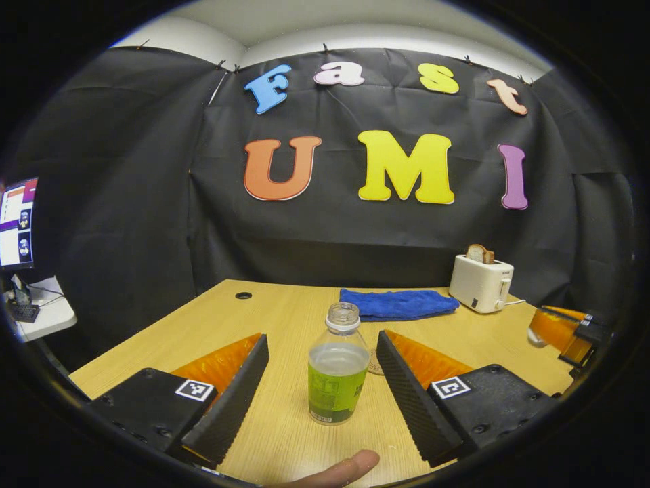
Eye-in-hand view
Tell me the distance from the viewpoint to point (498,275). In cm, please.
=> 43.2 centimetres
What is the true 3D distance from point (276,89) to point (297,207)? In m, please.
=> 0.649 metres
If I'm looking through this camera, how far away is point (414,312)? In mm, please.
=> 471 millimetres
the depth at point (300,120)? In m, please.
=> 0.700 metres
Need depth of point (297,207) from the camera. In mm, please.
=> 699 millimetres
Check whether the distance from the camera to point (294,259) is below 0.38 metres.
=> no
